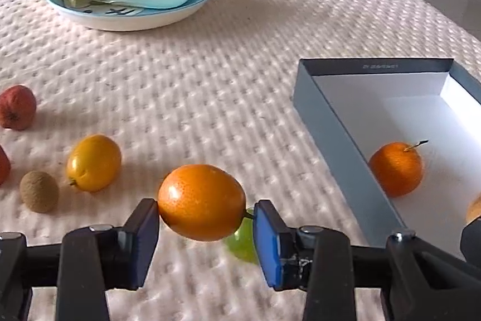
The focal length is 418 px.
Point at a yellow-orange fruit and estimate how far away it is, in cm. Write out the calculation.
Position in the image: (94, 162)
Opposite edges: (76, 188), (112, 139)
Apparent span = √((112 - 76)² + (188 - 139)²) = 61 px
Physical span ≈ 3.8 cm
Depth = focal length × physical span / apparent span = 418 × 3.8 / 61 = 26.0 cm
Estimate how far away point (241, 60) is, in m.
0.407
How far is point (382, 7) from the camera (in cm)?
57.9
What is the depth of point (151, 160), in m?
0.285
